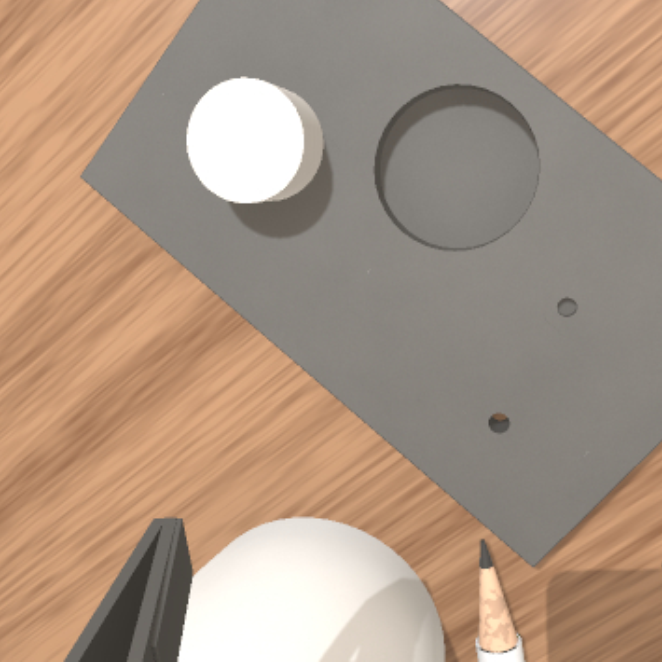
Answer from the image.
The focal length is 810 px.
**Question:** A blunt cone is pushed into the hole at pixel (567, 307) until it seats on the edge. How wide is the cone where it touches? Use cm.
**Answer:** around 0.5 cm

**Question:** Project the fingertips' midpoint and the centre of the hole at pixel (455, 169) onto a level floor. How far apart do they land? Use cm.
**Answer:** around 5.2 cm

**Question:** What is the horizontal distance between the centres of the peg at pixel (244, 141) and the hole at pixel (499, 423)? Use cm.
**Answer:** around 9.8 cm

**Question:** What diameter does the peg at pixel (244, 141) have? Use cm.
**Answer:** around 3.0 cm

